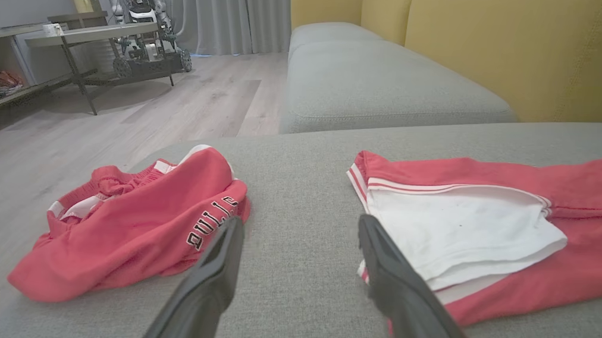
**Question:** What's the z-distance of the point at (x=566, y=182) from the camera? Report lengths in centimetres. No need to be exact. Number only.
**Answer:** 27

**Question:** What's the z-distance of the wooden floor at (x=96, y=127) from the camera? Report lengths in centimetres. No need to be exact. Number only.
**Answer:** 167

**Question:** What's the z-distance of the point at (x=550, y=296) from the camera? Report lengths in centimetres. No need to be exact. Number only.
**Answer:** 19

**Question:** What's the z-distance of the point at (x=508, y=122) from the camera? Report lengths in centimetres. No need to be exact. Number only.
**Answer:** 70

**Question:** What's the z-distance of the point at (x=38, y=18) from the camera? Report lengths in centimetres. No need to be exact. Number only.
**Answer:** 241

